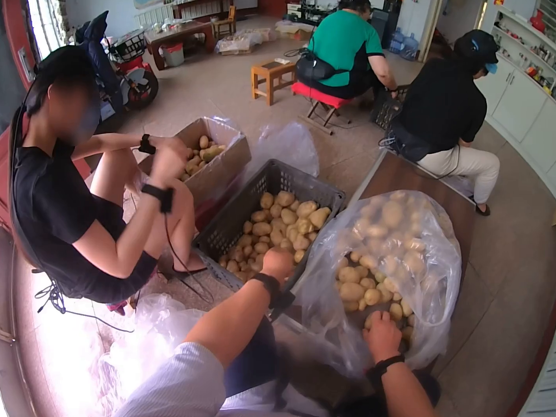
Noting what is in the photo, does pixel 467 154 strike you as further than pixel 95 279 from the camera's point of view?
Yes

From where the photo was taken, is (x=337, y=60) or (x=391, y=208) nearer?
(x=391, y=208)

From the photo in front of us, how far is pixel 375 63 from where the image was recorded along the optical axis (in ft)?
3.76

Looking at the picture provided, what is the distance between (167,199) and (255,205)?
49.5 centimetres

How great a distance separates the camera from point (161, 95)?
7.035 feet

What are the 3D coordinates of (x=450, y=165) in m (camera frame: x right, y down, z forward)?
(0.877, -0.240, 1.000)

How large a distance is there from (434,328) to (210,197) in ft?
3.00

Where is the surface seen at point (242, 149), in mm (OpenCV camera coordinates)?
(-147, -242, 969)

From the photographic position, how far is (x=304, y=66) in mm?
1245

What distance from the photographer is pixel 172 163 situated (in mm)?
532

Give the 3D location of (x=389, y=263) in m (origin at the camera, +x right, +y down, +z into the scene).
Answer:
(0.316, 0.153, 0.622)

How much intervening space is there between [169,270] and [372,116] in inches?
67.78

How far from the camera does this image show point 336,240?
71.9 centimetres

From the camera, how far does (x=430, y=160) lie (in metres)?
1.02

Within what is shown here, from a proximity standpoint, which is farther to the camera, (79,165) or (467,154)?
(79,165)

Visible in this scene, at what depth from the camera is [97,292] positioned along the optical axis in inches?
22.11

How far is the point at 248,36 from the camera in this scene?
2.57 metres

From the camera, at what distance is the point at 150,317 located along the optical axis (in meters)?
0.71

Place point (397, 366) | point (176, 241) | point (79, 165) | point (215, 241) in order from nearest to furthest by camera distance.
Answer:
point (397, 366), point (176, 241), point (215, 241), point (79, 165)

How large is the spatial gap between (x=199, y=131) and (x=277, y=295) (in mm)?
893

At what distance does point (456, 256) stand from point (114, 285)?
1038 millimetres

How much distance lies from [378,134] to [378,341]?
5.095 feet

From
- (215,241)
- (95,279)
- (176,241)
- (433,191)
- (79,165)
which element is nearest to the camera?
(95,279)
